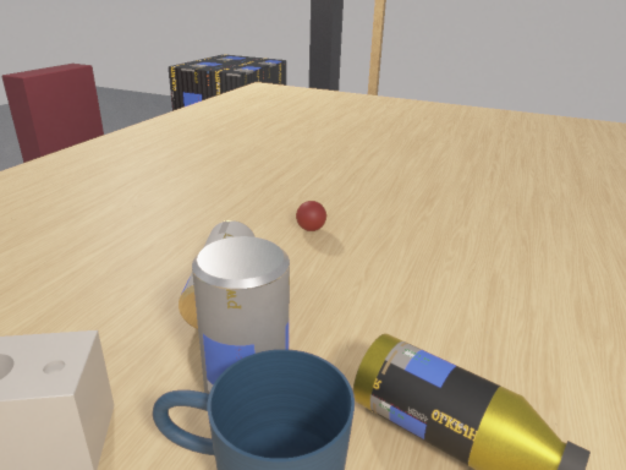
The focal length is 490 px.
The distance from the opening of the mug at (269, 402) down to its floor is 0.067 m.
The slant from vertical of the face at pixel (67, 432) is 0°.
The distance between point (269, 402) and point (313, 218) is 0.302 m.
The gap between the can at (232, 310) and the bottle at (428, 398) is 0.051 m.
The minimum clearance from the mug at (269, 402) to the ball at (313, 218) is 0.296 m.
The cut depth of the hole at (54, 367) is 0.003 m.
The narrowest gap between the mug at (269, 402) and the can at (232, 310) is 0.006 m.
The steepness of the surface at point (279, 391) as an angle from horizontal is 87°.
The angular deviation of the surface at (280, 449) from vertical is 90°.
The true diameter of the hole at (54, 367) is 0.012 m.
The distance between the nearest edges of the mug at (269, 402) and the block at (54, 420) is 0.040 m.
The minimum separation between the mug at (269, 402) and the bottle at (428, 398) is 0.028 m.
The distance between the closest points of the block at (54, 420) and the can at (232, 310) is 0.067 m.
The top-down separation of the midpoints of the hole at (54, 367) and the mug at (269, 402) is 0.144 m.
